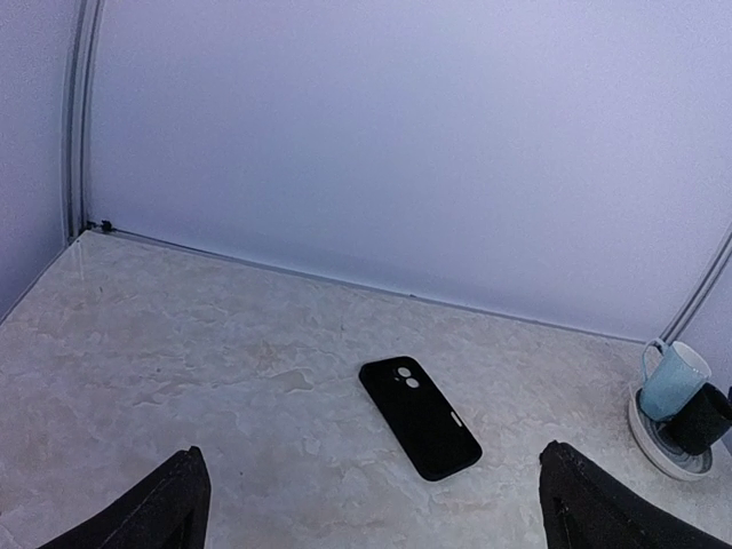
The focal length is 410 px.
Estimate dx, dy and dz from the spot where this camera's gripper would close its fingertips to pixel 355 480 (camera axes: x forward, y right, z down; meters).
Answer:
(0.226, -0.012, 0.128)

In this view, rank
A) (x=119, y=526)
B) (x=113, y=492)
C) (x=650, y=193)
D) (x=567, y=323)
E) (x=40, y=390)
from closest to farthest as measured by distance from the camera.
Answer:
(x=119, y=526)
(x=113, y=492)
(x=40, y=390)
(x=650, y=193)
(x=567, y=323)

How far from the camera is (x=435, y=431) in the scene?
15.08 inches

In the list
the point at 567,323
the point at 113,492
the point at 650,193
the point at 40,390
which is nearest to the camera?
the point at 113,492

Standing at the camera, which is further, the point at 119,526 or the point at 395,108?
the point at 395,108

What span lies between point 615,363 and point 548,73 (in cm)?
50.2

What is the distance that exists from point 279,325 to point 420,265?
0.243 m

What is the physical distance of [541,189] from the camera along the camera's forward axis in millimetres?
550

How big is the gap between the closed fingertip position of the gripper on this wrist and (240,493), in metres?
0.241

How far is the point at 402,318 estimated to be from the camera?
1.795 ft

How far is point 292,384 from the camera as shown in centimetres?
39.3

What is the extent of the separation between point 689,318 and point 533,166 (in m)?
0.594

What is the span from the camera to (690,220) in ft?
1.964

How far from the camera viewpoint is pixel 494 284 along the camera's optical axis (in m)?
0.636

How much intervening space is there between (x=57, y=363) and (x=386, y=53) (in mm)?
497

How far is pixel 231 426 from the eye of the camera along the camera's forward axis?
1.077 feet

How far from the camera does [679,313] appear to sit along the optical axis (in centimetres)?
72.9

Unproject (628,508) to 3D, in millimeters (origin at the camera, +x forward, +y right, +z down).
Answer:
(56, 49, 44)

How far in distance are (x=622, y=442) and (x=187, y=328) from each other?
0.578 metres

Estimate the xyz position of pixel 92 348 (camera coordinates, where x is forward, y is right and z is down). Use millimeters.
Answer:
(336, -276, 73)

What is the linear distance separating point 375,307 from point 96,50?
525 mm

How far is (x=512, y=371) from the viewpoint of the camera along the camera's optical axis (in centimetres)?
51.9

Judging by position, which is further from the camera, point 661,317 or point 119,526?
point 661,317

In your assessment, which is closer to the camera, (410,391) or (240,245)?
(410,391)

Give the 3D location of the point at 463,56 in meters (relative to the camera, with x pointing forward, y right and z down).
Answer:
(0.445, 0.121, -0.274)

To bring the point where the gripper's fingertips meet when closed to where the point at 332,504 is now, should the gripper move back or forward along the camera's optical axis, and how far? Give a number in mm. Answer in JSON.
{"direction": "forward", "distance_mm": 199}

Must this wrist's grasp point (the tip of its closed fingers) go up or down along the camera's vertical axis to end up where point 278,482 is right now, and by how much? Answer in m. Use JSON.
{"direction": "down", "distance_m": 0.119}
